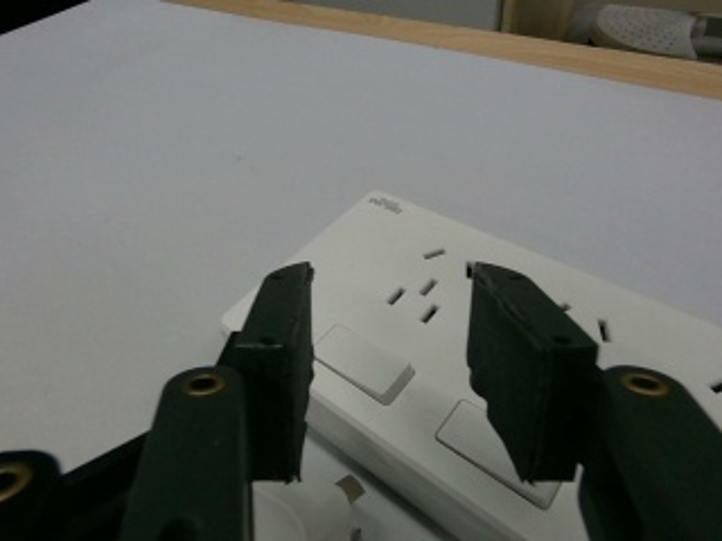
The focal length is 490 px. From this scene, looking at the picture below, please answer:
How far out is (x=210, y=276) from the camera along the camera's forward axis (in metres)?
0.206

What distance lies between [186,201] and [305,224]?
6.7 cm

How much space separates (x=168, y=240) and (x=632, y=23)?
5.848 feet

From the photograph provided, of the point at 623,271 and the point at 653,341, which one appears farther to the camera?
the point at 623,271

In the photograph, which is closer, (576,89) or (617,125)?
(617,125)

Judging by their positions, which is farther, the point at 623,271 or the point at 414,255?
the point at 623,271

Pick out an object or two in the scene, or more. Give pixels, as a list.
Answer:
- strip [569, 305]

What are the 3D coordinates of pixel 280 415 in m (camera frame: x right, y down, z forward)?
(-0.012, 0.021, 0.072)

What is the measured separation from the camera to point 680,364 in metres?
0.132

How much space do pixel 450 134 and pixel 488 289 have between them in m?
0.198

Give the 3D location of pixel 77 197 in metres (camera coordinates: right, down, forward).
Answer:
(-0.151, -0.039, 0.257)

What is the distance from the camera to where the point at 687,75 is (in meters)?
0.332

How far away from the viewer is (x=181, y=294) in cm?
20.0

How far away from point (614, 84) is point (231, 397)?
12.15 inches

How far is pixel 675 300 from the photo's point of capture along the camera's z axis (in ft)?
0.583

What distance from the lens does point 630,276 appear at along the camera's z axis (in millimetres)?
188

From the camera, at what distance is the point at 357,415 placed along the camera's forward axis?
12.9 cm

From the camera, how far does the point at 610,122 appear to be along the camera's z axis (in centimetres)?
26.3
